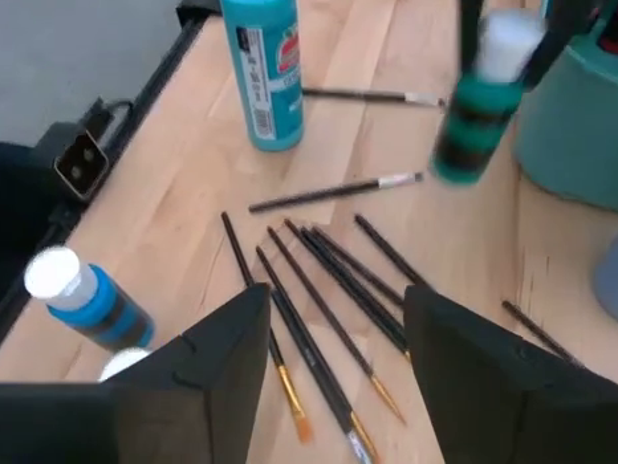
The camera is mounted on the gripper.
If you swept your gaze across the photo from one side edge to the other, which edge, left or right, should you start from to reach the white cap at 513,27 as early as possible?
Right.
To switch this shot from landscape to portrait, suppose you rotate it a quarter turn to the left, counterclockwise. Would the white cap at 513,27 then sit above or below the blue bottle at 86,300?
Above.
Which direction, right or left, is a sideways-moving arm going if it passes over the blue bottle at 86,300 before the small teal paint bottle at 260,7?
Right.
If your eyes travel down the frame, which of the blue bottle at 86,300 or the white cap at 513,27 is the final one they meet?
The blue bottle.
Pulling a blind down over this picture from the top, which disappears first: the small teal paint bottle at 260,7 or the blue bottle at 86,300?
The small teal paint bottle.
